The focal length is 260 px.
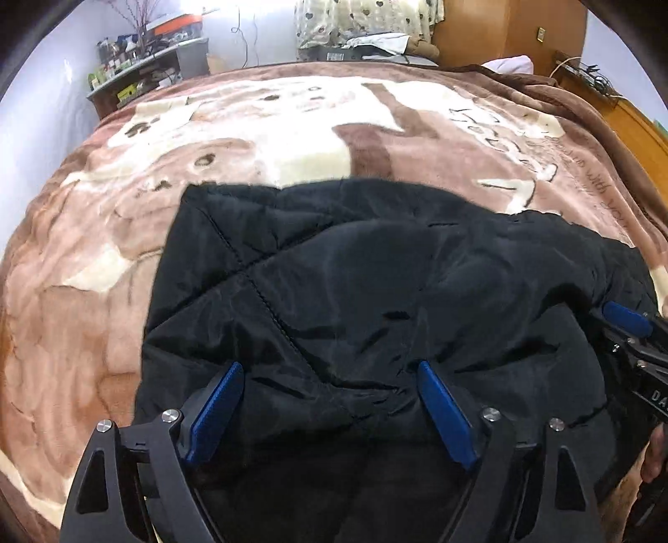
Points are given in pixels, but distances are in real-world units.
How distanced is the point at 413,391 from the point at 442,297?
4.4 centimetres

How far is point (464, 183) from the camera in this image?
29.6 centimetres

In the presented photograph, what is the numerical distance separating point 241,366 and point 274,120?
0.450 m

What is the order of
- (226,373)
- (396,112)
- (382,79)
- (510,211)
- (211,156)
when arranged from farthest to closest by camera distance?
(382,79)
(396,112)
(211,156)
(510,211)
(226,373)

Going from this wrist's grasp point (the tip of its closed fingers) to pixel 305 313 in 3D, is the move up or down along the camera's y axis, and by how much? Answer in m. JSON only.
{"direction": "up", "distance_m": 0.026}

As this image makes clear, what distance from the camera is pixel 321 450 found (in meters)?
0.098

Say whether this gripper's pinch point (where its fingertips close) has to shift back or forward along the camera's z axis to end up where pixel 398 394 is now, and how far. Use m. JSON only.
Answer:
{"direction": "back", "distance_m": 0.025}

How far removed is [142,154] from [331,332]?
53.1 cm

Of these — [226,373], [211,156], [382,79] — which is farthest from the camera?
[382,79]

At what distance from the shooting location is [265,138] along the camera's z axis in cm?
34.5

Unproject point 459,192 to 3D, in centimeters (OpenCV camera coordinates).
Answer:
(16.7, -13.0, 28.8)

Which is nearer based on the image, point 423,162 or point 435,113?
point 423,162

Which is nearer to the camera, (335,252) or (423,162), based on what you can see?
(335,252)

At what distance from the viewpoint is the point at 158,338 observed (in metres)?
0.110

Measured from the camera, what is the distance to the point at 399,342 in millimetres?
111

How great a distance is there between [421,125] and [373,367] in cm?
45.4

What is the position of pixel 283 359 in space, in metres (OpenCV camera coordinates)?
(-0.022, 0.031, 0.112)

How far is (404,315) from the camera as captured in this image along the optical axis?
0.369ft

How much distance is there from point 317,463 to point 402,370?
2.24 inches

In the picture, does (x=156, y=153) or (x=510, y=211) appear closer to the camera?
(x=510, y=211)

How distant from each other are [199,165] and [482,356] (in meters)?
0.397

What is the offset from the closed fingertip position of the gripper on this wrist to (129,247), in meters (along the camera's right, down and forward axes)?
(-0.239, -0.088, 0.101)

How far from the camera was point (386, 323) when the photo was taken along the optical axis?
112 mm

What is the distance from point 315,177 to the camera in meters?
0.288

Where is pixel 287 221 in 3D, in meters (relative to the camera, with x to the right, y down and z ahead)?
(-0.021, -0.034, 0.118)

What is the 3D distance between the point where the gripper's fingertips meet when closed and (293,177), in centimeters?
23.8

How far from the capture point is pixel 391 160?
305 mm
